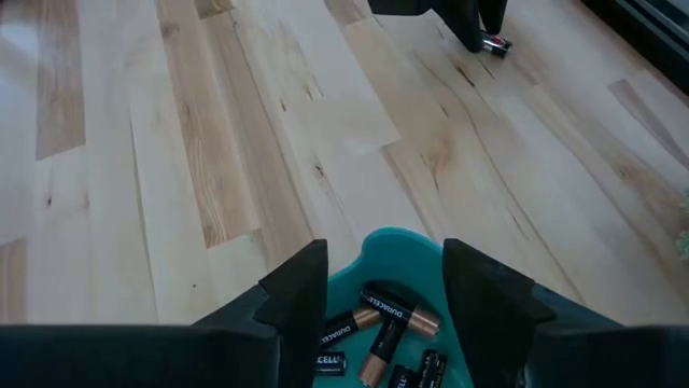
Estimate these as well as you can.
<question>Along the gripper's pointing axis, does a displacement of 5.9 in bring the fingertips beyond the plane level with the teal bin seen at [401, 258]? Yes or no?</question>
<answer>Yes.</answer>
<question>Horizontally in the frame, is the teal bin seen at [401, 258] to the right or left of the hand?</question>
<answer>Right.</answer>
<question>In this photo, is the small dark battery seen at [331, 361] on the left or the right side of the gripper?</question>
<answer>Left.</answer>
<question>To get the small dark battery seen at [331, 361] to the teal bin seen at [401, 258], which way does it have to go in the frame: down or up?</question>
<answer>Up.</answer>
